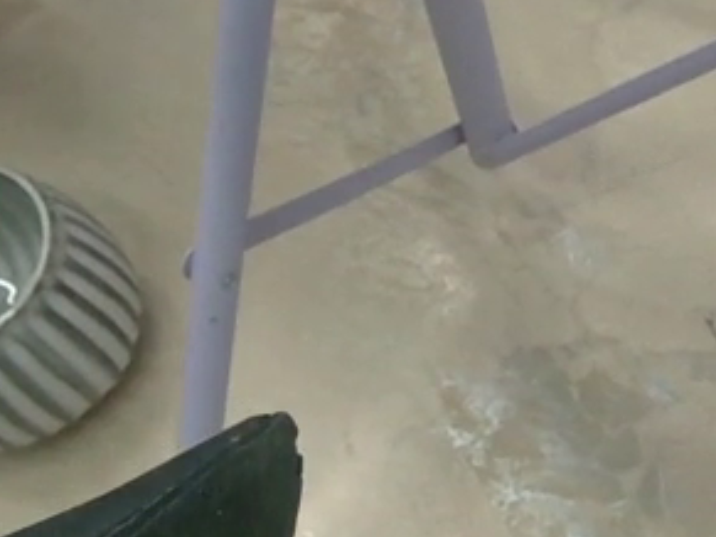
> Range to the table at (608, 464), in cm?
Approximately 38.1 centimeters.
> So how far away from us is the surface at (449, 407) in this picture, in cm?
Approximately 41.1 centimeters.
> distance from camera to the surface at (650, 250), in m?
Approximately 0.422 meters.
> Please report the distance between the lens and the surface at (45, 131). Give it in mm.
Approximately 535 millimeters.
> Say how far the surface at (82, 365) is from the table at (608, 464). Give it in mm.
Approximately 193 millimeters.
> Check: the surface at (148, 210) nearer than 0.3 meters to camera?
No.
